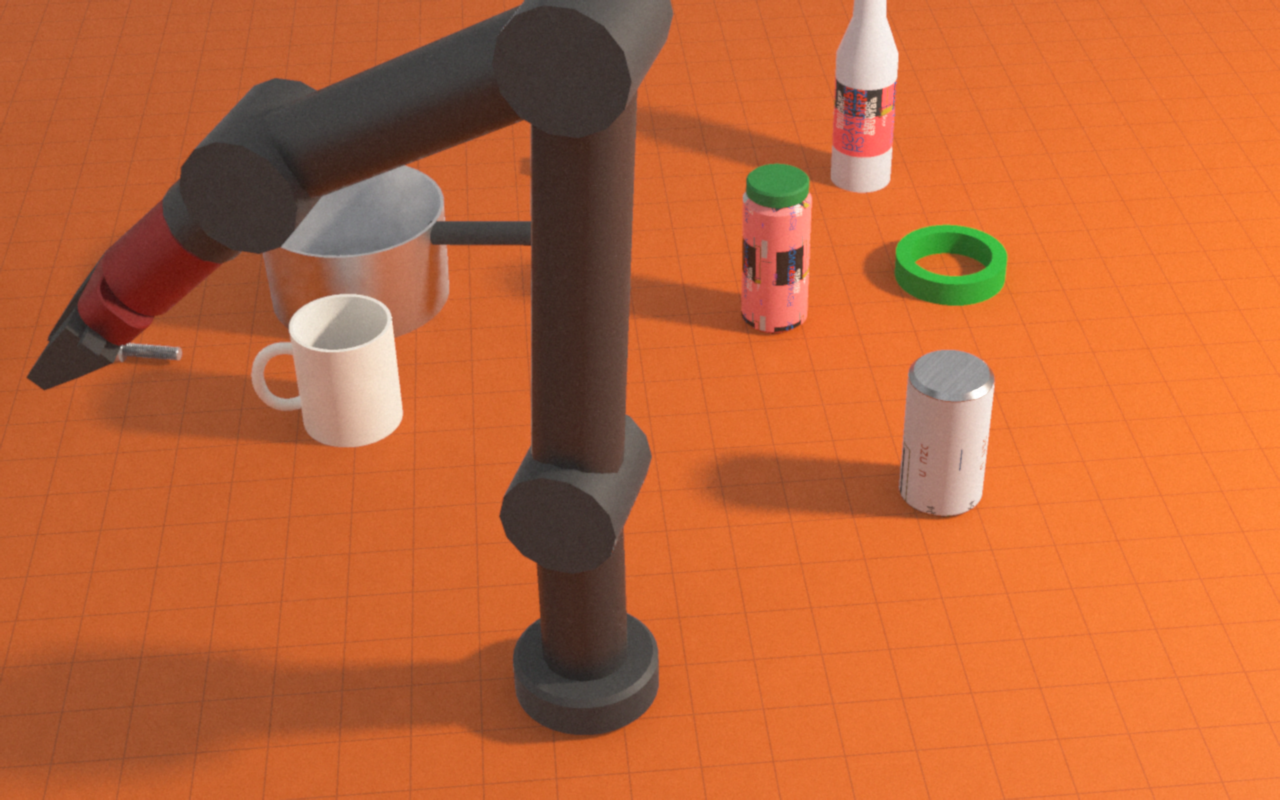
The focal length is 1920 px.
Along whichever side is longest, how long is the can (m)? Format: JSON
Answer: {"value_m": 0.13}
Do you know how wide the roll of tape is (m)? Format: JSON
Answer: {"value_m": 0.10}
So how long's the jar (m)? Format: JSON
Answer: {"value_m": 0.15}
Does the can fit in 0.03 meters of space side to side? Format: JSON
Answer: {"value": false}
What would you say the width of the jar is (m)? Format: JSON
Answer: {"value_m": 0.06}
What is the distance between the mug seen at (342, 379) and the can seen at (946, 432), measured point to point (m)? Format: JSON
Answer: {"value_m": 0.49}
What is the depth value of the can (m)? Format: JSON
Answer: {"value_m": 1.47}
